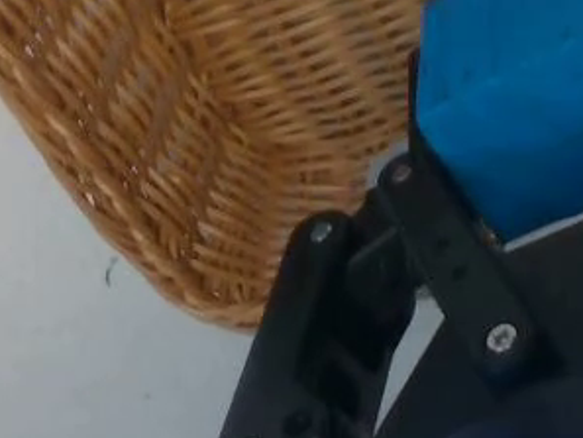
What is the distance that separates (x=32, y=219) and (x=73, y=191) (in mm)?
100

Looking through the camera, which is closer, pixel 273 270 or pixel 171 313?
pixel 273 270

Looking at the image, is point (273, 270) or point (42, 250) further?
point (42, 250)

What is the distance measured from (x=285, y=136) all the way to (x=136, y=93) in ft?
0.17

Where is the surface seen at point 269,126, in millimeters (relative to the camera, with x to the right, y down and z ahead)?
(-7, -30, 391)

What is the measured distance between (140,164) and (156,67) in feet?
0.10

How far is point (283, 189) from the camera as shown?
1.309ft

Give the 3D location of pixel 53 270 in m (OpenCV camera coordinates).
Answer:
(-0.089, 0.019, 0.465)

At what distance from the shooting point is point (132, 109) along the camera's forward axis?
0.36 m

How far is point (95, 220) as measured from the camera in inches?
14.27

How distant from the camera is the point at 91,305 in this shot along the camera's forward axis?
0.47m

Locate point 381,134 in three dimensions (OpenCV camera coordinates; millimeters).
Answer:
(29, -27, 386)

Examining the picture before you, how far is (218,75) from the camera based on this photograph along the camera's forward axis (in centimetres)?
38.1

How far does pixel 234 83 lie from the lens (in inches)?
15.05

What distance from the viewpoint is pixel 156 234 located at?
1.221 ft

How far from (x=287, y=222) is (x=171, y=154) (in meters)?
0.05

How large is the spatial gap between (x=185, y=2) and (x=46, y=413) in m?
0.22

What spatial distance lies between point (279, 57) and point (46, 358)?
0.19 m

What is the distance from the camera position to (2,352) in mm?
499

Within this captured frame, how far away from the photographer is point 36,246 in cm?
46.0
